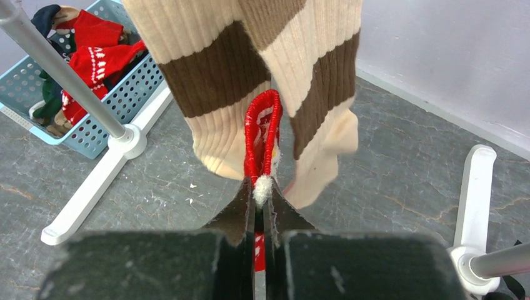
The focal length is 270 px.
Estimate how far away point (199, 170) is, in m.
0.450
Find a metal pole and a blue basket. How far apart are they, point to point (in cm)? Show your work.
Metal pole: pixel (503, 262), depth: about 27.2 cm
Blue basket: pixel (20, 81), depth: about 49.1 cm
Offset across the image: about 72.8 cm
Depth offset = 49.1 - 27.2 = 21.9 cm
Distance = sqrt(offset across the image^2 + depth offset^2) = sqrt(72.8^2 + 21.9^2) = 76.0 cm
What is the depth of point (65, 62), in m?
0.314
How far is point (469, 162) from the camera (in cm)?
40.9
